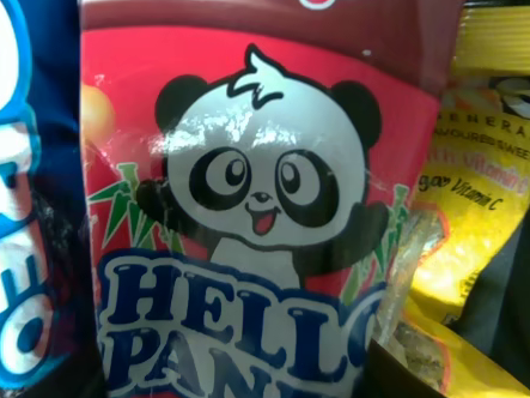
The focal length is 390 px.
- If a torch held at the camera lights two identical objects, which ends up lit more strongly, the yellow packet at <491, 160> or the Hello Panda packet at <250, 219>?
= the Hello Panda packet
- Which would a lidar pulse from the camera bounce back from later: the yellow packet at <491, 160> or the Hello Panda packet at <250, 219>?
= the yellow packet
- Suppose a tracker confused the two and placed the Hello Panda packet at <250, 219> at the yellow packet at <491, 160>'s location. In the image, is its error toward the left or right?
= right
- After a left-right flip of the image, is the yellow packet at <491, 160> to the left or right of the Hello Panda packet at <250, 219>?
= left
